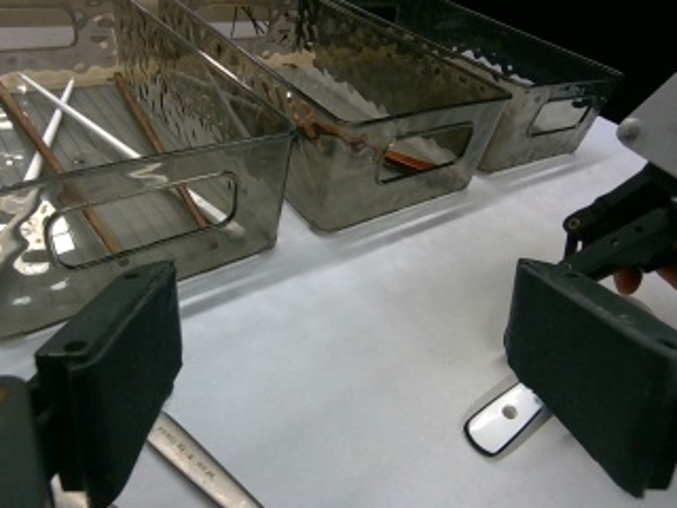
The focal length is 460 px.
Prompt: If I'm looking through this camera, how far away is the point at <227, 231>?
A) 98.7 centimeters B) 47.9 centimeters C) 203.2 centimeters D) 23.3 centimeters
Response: D

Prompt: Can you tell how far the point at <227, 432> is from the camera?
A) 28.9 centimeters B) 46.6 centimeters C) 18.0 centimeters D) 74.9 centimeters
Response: C

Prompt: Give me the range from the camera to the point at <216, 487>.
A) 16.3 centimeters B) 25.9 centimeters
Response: A

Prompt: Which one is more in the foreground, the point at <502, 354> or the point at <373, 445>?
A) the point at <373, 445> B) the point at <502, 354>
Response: A

